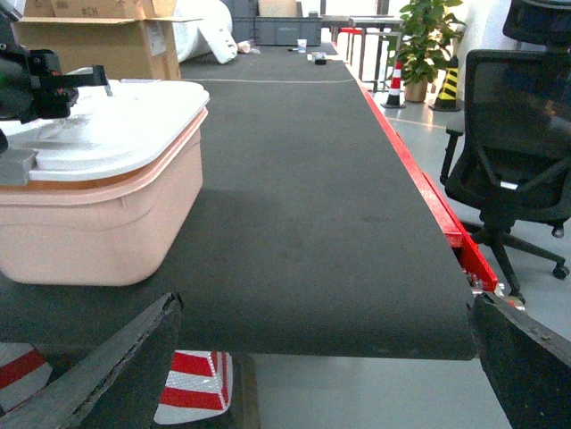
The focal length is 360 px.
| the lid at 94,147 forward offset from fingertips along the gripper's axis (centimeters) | 26.4 |
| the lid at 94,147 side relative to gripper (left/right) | left |
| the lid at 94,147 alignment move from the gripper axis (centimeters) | 20.5 left / 4.2 down |
